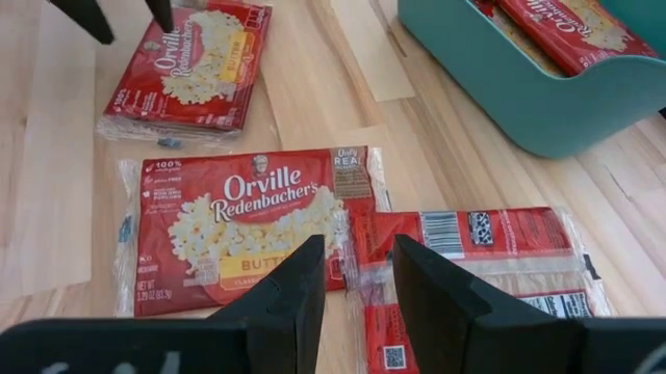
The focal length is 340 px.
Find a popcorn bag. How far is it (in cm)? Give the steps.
Pixel: (225, 212)
Edge pixels: (119, 239), (348, 225)
Size in pixels = sqrt((348 - 119)**2 + (239 - 225)**2) = 229 px
Actual size ~ 15.1 cm
Distance = focal length * actual size / size in pixels = 340 * 15.1 / 229 = 22.4 cm
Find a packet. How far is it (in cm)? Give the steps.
Pixel: (183, 91)
Edge pixels: (131, 58), (252, 86)
Size in pixels = sqrt((252 - 131)**2 + (86 - 58)**2) = 124 px
Actual size ~ 10.4 cm
Distance = focal length * actual size / size in pixels = 340 * 10.4 / 124 = 28.5 cm
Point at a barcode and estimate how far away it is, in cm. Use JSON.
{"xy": [442, 240], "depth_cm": 22.9}
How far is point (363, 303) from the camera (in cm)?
20.7
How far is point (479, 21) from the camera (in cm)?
25.8
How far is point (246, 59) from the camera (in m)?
0.297
